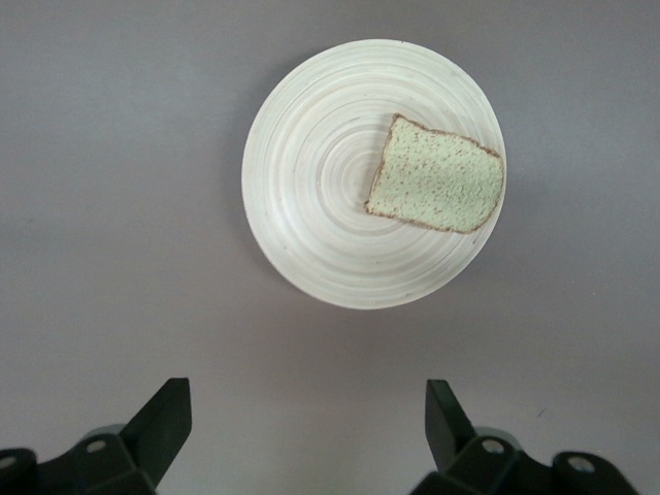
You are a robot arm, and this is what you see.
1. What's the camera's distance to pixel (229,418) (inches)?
22.0 in
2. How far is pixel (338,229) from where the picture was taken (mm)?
490 mm
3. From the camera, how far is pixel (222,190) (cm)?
47.7 cm
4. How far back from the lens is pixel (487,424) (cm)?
61.0 cm
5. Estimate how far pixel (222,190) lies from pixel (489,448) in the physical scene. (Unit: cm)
43.0 cm
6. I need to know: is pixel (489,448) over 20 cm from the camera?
No
